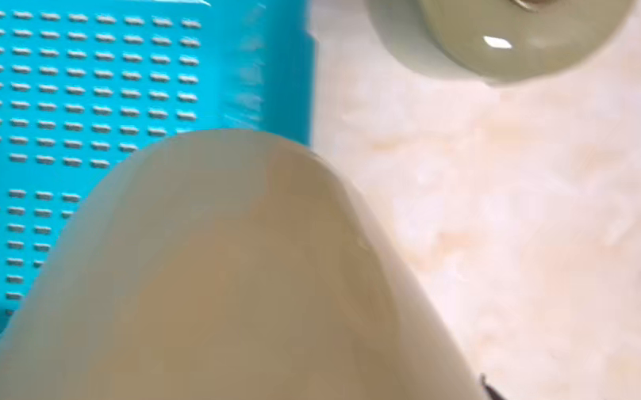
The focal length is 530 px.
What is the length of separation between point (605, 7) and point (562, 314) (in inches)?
6.41

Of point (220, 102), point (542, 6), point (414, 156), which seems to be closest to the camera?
point (542, 6)

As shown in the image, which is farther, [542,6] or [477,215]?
[477,215]

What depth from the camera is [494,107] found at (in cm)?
29.3

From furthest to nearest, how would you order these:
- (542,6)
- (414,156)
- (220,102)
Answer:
(414,156) → (220,102) → (542,6)

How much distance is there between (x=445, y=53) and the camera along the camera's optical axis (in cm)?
20.5

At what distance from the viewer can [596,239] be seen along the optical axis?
31.0 cm

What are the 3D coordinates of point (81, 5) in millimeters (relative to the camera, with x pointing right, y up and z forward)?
(-127, 97, 257)

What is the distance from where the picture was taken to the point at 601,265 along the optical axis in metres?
0.312

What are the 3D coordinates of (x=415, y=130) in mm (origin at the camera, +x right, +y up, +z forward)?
(47, 35, 290)

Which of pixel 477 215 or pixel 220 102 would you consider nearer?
pixel 220 102

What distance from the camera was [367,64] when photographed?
28.2cm

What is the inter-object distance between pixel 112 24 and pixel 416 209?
0.608 ft

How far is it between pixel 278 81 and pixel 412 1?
0.216ft

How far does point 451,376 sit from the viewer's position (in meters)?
0.077

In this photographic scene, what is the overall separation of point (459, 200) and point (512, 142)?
0.124 ft

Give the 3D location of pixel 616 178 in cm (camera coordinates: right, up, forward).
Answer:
(14.6, 1.3, 30.6)

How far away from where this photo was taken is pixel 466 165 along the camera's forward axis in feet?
0.971

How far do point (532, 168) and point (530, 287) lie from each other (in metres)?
0.058

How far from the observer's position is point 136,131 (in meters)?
0.275

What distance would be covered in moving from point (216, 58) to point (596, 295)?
227 mm

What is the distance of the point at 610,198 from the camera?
307 mm
